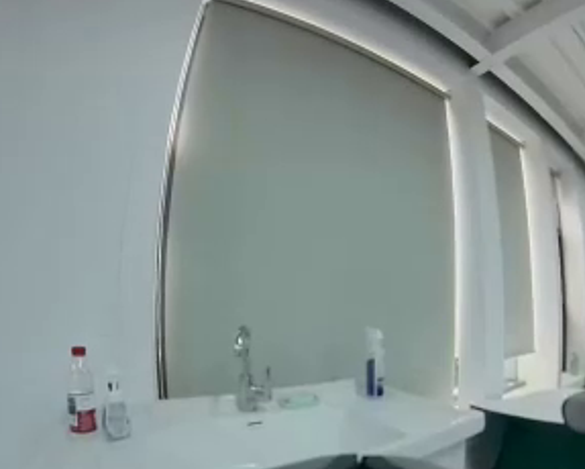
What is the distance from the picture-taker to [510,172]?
6.977 ft

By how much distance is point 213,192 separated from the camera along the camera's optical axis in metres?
1.187

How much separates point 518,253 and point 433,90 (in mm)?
1352

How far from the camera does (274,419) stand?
76.8 cm

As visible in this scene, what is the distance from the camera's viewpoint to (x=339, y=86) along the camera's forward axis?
1560 mm

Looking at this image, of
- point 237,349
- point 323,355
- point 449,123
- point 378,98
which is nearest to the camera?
point 237,349

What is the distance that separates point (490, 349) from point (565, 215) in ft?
7.078

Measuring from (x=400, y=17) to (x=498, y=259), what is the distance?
5.252ft

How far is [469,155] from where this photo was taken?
1726 millimetres

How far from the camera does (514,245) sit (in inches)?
76.74

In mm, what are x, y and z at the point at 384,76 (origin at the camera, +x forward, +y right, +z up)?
(1725, 502, 949)

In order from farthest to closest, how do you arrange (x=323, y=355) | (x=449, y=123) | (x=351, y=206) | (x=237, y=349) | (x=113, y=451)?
(x=449, y=123) > (x=351, y=206) > (x=323, y=355) > (x=237, y=349) > (x=113, y=451)

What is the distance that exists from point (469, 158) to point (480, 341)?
44.16 inches

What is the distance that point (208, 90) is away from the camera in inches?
50.15

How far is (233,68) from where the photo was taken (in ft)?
4.400

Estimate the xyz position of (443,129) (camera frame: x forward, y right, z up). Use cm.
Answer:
(185.5, 94.5, 71.9)

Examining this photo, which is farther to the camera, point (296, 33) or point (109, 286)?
point (296, 33)

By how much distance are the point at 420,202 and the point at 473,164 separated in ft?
1.561

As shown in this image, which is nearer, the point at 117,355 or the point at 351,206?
the point at 117,355

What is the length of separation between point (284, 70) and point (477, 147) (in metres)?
1.228

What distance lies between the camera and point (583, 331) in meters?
2.003

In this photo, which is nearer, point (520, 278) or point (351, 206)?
point (351, 206)

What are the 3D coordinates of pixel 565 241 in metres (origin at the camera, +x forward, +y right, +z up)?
(2.361, 2.677, 0.059)
